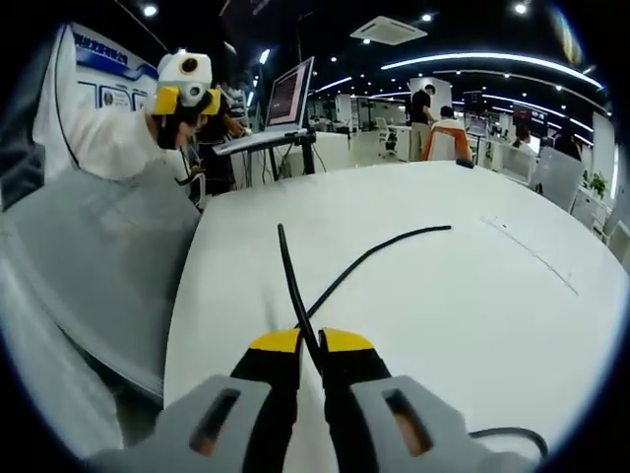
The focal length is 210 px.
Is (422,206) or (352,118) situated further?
(352,118)

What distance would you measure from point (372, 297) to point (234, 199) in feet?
1.49

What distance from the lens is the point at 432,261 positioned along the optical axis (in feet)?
0.82

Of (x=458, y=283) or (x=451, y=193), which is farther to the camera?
(x=451, y=193)

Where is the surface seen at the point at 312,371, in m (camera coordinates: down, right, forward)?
(0.114, -0.003, 0.148)

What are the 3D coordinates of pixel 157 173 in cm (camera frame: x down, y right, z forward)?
(-14.2, -35.6, 34.8)

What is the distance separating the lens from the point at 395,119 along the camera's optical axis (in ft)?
16.11

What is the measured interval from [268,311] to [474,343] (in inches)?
8.73

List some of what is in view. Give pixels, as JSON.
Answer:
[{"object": "cable", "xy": [293, 288]}]

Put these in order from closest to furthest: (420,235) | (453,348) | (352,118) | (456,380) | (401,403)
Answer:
1. (401,403)
2. (456,380)
3. (453,348)
4. (420,235)
5. (352,118)

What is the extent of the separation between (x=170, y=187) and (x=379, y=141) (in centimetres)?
493.9

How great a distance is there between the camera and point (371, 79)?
175.11 inches

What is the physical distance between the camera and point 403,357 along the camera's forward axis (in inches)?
5.86

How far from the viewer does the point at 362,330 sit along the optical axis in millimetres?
181

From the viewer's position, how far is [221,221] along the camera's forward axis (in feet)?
1.37

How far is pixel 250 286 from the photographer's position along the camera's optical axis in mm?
246

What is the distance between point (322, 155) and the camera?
190.2 cm

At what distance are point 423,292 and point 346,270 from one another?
0.327 feet
